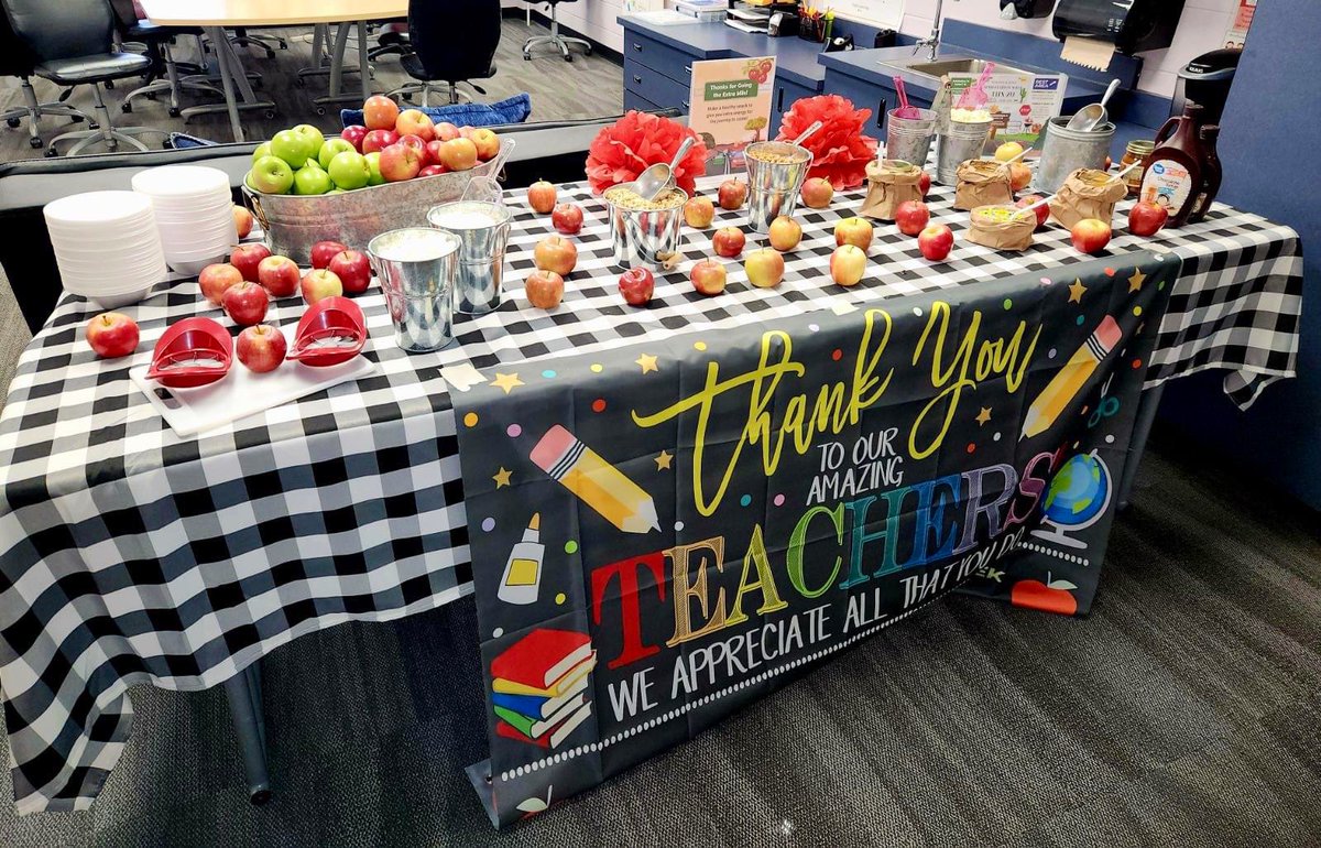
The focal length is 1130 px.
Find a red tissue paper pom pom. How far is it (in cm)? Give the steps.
Location: (642, 151)
Opposite edges: (587, 156), (706, 147)
Size in the image = √((706 - 587)² + (156 - 147)²) = 119 px
Real size ≈ 22.4 cm
Depth = focal length × real size / size in the image = 1130 × 22.4 / 119 = 212.7 cm
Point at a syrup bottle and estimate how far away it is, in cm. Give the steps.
Location: (1176, 166)
Opposite edges: (1167, 225), (1189, 101)
Size in the image = √((1189 - 1167)² + (225 - 101)²) = 126 px
Real size ≈ 24.0 cm
Depth = focal length × real size / size in the image = 1130 × 24.0 / 126 = 215.2 cm
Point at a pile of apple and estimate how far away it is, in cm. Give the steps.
Location: (366, 152)
Opposite edges: (250, 171), (495, 137)
Size in the image = √((495 - 250)² + (171 - 137)²) = 247 px
Real size ≈ 41.7 cm
Depth = focal length × real size / size in the image = 1130 × 41.7 / 247 = 190.8 cm
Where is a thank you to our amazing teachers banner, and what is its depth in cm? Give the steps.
Location: (781, 502)
Opposite edges: (484, 629), (1161, 312)
Size in the image = √((1161 - 484)² + (629 - 312)²) = 748 px
Real size ≈ 120.4 cm
Depth = focal length × real size / size in the image = 1130 × 120.4 / 748 = 181.9 cm
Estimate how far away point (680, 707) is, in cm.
192.1
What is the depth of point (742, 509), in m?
1.795
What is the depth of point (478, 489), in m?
1.564
